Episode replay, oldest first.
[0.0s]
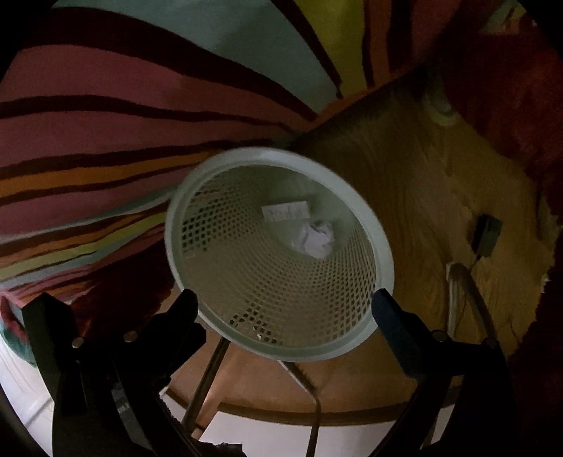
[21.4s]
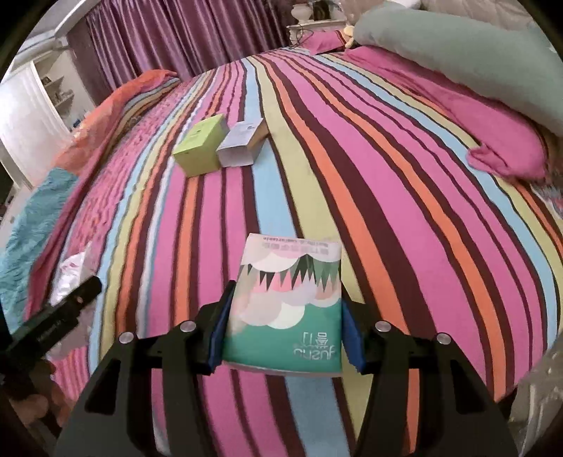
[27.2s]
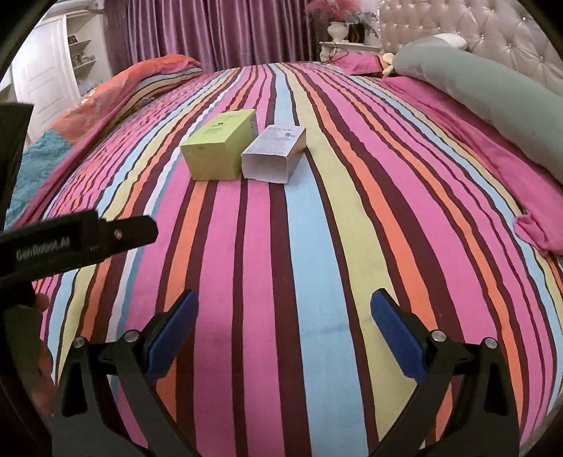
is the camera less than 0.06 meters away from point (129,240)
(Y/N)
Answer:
N
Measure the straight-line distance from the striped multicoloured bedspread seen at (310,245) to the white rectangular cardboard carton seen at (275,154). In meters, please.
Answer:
0.090 meters
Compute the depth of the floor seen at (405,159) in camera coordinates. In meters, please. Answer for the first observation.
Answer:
0.313 meters
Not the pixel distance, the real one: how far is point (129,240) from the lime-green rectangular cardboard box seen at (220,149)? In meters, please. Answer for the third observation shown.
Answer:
0.138 meters
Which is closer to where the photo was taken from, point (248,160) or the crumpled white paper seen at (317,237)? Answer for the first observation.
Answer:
Point (248,160)
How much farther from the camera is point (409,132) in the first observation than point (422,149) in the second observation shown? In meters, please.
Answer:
0.076 meters
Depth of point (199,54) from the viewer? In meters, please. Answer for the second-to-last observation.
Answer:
1.632 meters
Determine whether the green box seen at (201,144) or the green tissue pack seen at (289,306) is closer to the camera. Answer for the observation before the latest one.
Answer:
The green tissue pack
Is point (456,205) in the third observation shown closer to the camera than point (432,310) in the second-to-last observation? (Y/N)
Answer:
N
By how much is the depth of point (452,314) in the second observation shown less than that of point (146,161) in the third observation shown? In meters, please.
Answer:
0.163 meters
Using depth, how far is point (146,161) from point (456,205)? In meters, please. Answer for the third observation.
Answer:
0.429 meters
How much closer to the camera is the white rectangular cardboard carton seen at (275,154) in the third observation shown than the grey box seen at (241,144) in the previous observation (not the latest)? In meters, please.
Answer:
0.057 meters
